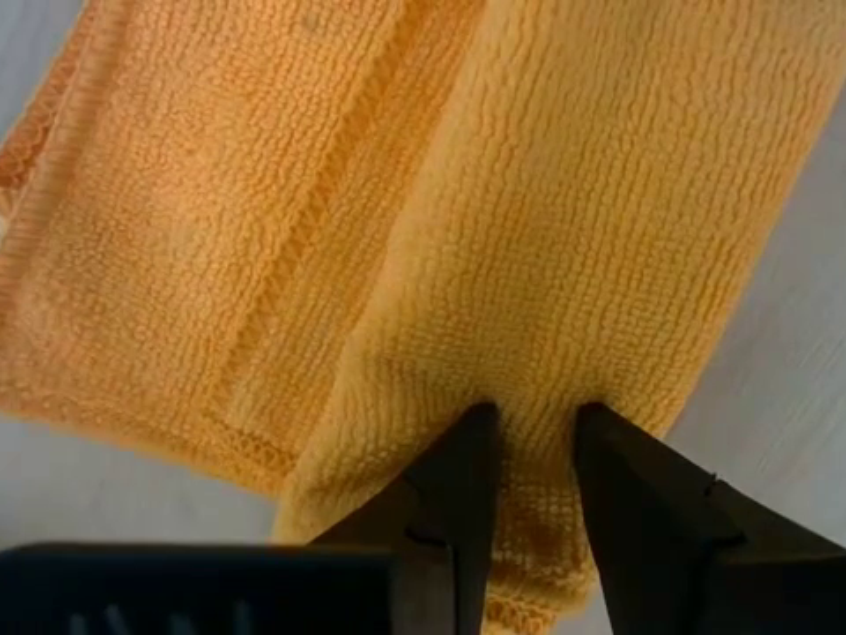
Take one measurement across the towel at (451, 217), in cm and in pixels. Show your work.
Actual size ≈ 13.3 cm
Opposite edges: (61, 55), (722, 331)
Apparent size = sqrt((722 - 61)^2 + (331 - 55)^2) = 716 px
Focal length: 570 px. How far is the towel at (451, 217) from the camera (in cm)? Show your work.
Depth = focal length * actual size / apparent size = 570 * 13.3 / 716 = 10.6 cm
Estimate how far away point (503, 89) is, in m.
0.097
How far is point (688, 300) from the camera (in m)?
0.106
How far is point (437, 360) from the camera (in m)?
0.106
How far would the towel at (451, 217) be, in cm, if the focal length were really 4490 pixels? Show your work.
Depth = focal length * actual size / apparent size = 4490 * 13.3 / 716 = 83.4 cm
